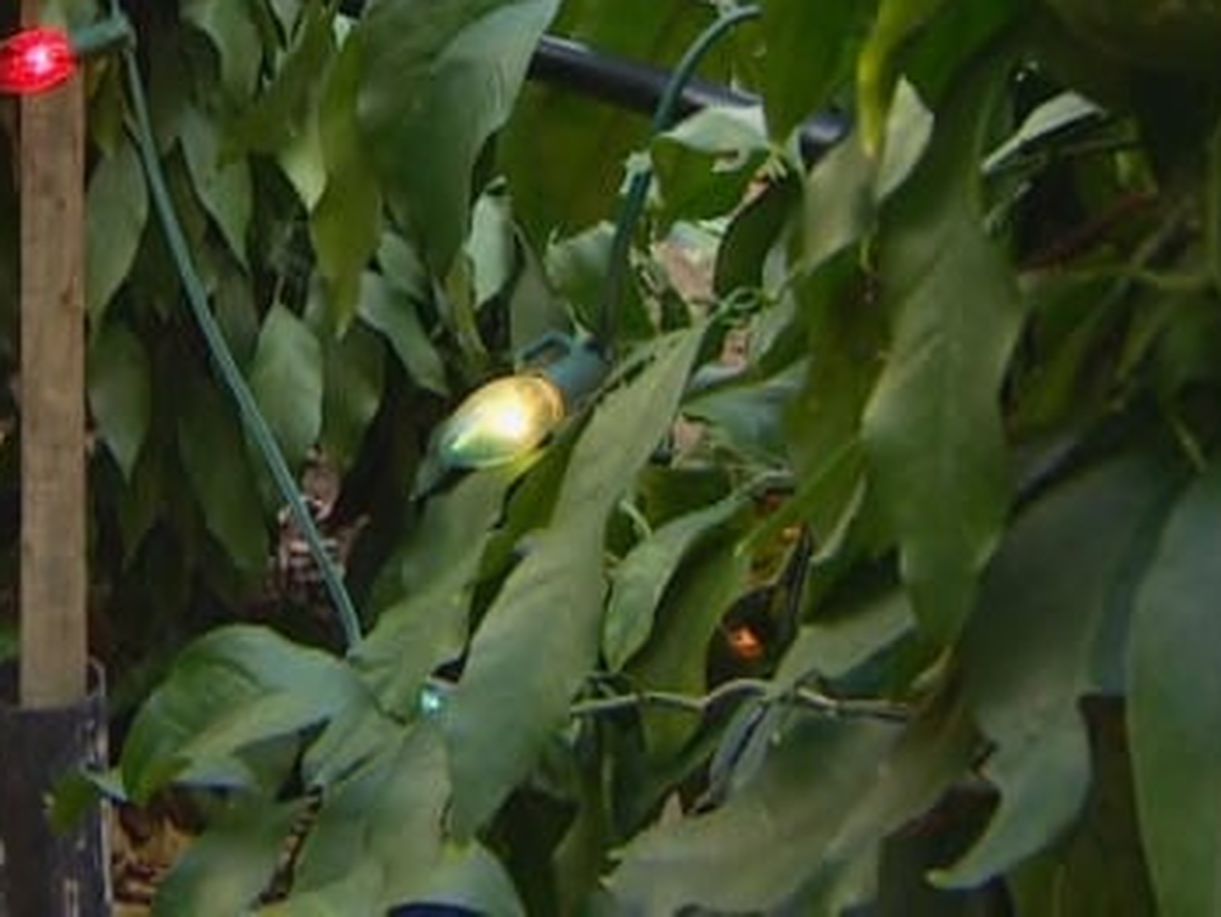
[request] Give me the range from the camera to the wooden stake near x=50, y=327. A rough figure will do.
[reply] approximately 1.88 m
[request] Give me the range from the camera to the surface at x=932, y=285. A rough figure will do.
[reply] approximately 0.94 m
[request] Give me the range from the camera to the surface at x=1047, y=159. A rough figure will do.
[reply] approximately 1.02 m
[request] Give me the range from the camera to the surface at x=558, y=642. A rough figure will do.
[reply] approximately 1.08 m
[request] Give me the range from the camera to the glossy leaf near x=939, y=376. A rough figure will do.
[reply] approximately 0.93 m
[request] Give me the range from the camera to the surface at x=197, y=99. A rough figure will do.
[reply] approximately 1.96 m
